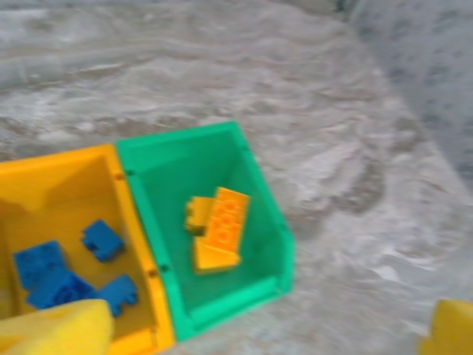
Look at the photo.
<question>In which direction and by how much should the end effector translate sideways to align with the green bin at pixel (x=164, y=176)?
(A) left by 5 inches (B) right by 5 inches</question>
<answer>A</answer>
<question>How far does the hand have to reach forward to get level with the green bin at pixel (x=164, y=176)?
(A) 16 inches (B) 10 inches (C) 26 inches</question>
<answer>B</answer>
